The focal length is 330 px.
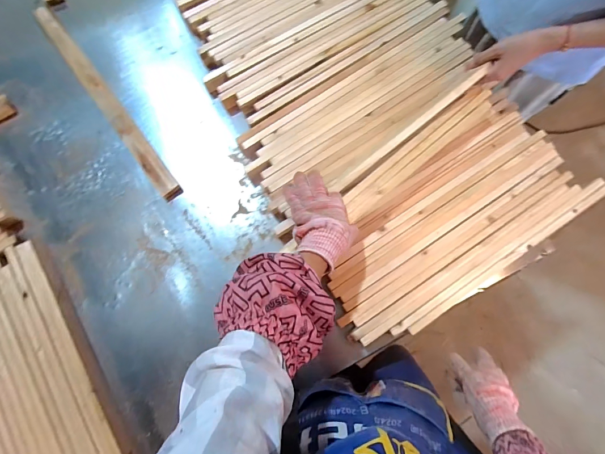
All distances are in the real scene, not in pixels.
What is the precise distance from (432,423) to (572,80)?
646 mm

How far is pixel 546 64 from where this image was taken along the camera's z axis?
592mm

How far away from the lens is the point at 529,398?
1208 mm

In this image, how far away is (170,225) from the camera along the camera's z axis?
626 mm

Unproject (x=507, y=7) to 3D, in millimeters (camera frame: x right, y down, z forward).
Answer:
(367, -393, 570)

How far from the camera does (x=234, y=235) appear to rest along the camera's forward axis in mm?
626

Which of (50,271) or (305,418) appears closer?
(305,418)

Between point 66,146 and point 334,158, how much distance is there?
1.724 feet

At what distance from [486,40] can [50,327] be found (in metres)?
0.96

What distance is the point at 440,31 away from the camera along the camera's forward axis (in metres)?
0.65

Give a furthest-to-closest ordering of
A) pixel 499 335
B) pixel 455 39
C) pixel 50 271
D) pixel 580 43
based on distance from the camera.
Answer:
1. pixel 499 335
2. pixel 455 39
3. pixel 50 271
4. pixel 580 43

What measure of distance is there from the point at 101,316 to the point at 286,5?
0.71 meters

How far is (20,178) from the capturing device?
2.074 feet

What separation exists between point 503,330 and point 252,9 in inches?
53.12

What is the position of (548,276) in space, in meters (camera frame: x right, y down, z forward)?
(0.950, 0.189, 1.249)

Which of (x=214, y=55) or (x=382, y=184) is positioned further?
(x=214, y=55)

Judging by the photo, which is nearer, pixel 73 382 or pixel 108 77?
pixel 73 382

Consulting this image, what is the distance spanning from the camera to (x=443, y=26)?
0.66 m

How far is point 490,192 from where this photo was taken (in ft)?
1.97

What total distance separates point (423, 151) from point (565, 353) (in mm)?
1197

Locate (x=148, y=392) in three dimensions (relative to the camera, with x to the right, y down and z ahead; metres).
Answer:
(-0.257, 0.278, 0.555)

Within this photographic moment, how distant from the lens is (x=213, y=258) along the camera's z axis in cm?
61.6

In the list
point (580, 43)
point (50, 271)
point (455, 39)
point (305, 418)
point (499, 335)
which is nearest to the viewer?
point (305, 418)
